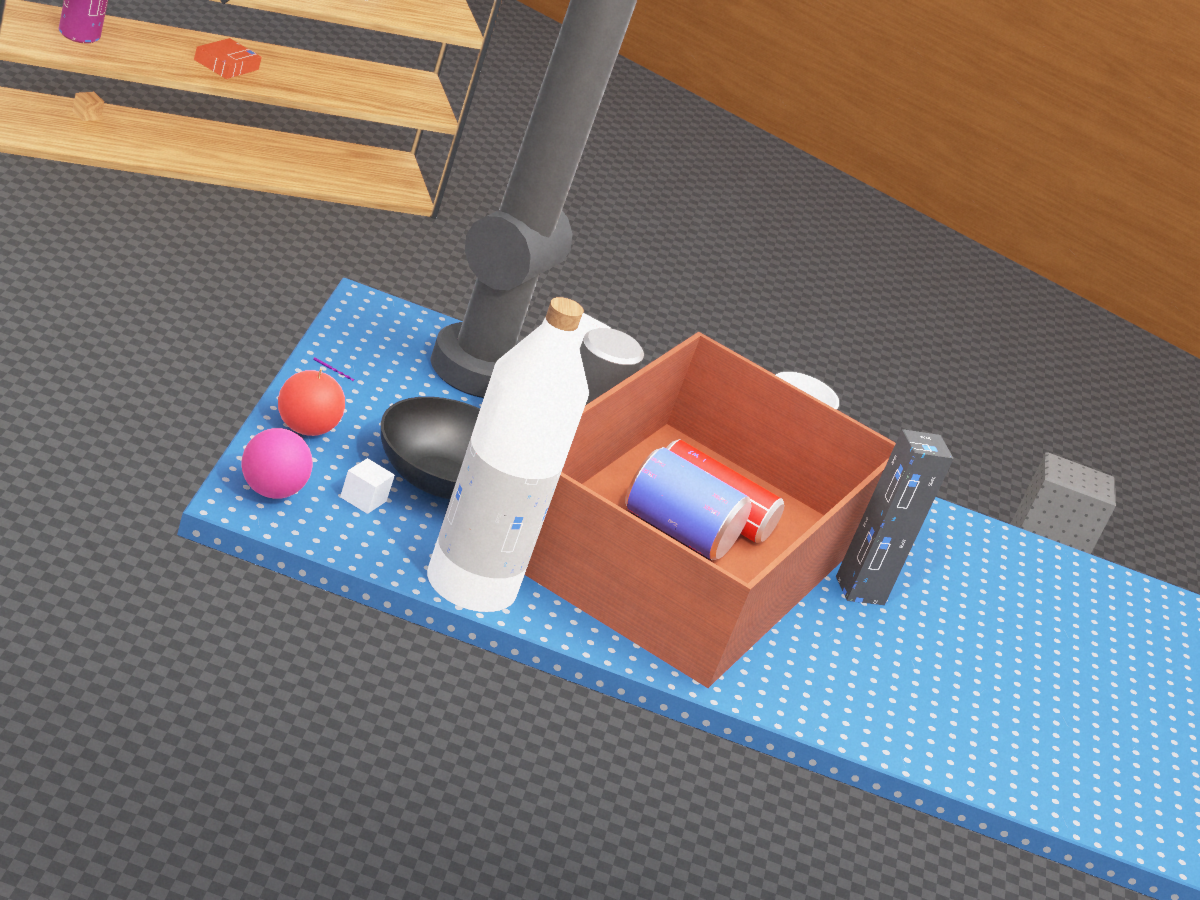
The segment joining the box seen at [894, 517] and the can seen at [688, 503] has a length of 21 centimeters.
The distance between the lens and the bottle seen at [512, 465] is 199 centimeters.
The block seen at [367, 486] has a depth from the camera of 214 centimeters.
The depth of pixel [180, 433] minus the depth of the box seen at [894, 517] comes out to 115 centimeters.
